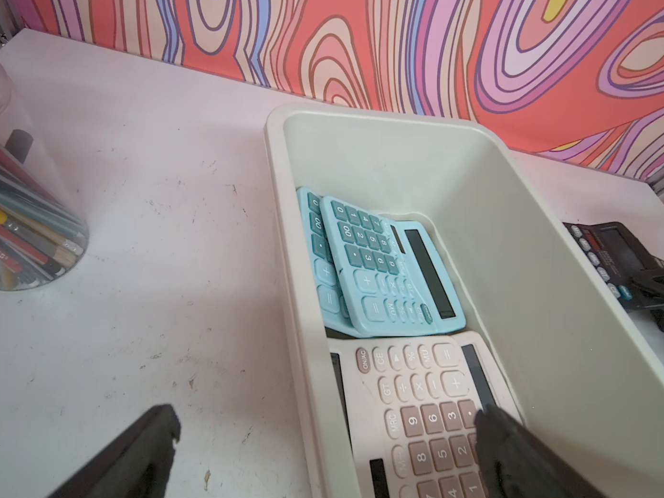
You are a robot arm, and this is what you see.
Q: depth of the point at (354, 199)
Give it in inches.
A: 12.6 inches.
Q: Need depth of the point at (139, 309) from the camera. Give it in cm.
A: 26.8 centimeters.
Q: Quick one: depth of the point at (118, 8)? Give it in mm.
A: 426 millimeters.
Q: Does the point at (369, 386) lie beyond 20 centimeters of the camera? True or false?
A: True.
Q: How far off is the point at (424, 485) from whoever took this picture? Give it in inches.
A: 8.6 inches.
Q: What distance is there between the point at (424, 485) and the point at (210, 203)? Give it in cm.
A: 30.4 centimeters.
